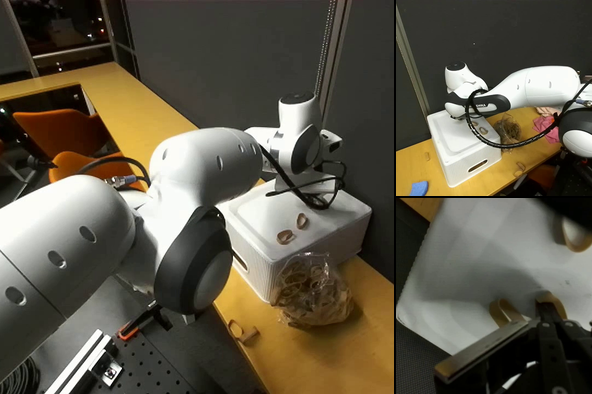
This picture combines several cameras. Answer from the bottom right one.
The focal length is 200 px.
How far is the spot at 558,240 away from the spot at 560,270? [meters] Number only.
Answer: 0.023
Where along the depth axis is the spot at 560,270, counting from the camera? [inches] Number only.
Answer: 5.8
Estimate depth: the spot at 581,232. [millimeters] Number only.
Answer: 127
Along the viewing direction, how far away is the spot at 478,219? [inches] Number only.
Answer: 5.6
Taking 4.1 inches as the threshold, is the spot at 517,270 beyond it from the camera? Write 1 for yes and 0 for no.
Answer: 1
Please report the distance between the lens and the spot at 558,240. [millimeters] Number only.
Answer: 135
